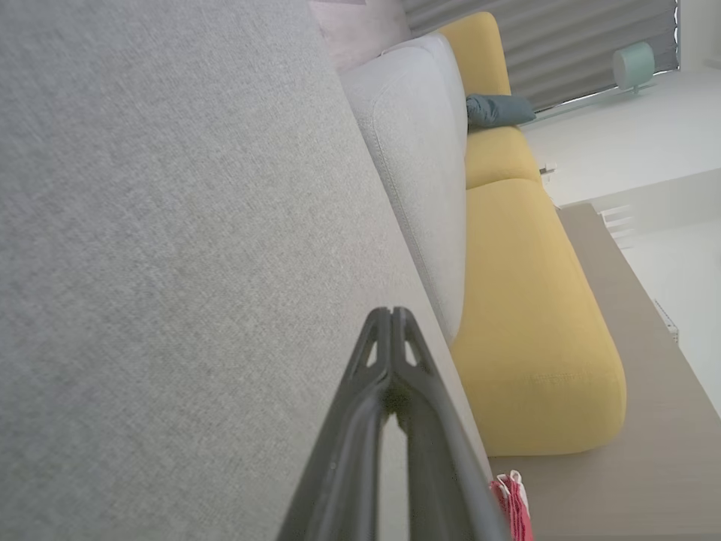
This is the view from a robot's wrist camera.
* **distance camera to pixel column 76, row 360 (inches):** 4.8
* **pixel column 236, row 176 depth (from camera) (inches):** 7.8
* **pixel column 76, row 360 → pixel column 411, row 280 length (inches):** 13.8
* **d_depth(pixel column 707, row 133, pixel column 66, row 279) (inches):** 70.2
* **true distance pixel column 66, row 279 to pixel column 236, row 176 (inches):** 3.8
